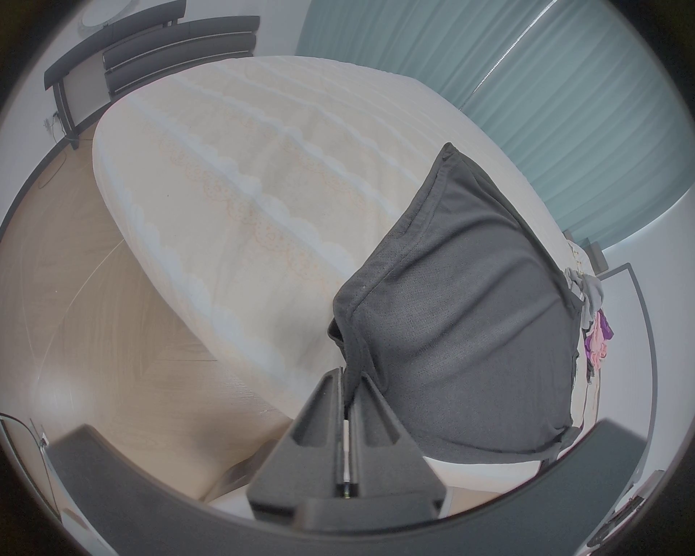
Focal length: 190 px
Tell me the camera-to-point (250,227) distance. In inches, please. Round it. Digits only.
4
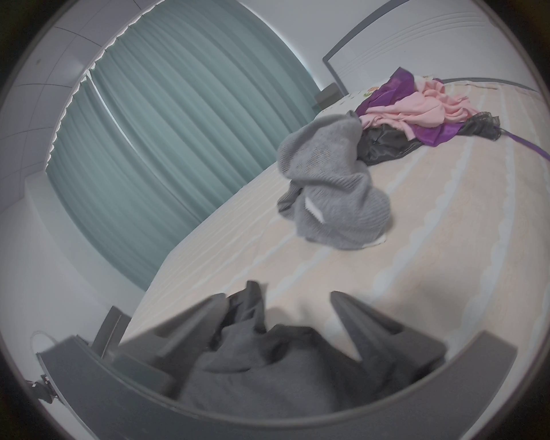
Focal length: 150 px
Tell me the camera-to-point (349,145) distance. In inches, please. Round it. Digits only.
7
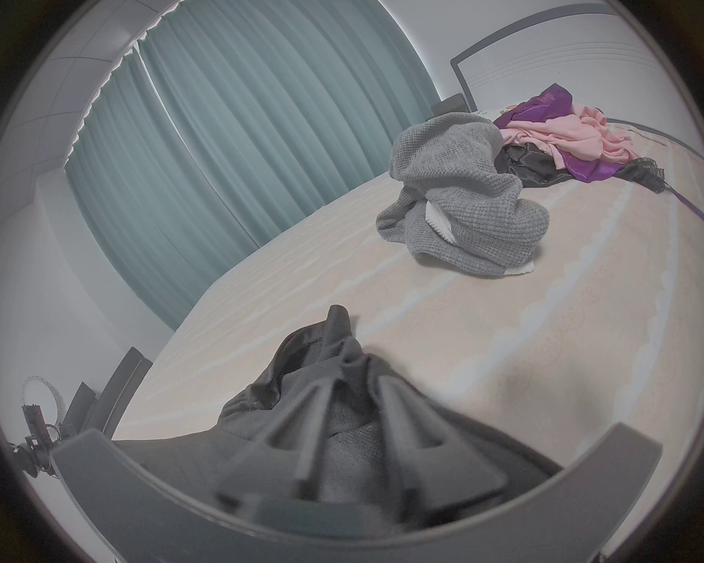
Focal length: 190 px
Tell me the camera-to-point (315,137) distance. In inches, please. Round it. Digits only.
41
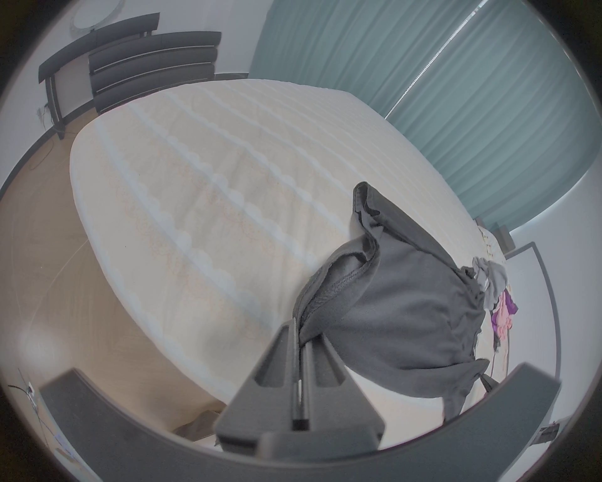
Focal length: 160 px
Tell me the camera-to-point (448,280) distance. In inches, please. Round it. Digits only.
12
